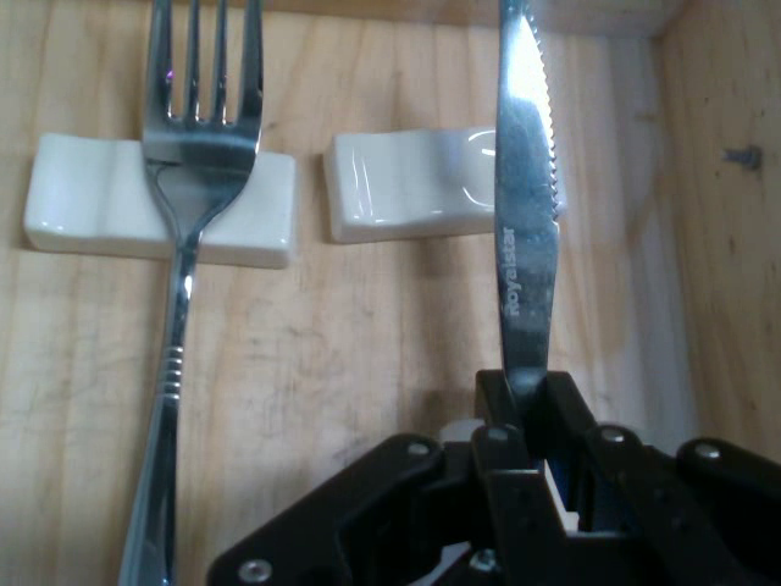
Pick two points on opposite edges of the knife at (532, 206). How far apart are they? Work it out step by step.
True span ≈ 1.5 cm
Endpoints: (496, 206), (558, 206)
Span in pixels = 558 - 496 = 62 px
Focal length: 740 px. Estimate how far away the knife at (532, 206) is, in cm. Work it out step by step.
Depth = focal length * true span / span in pixels = 740 * 1.5 / 62 = 17.9 cm
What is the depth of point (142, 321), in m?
0.221
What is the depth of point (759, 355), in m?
0.217
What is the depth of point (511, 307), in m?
0.180
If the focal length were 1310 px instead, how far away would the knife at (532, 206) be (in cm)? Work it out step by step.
Depth = focal length * true span / span in pixels = 1310 * 1.5 / 62 = 31.7 cm
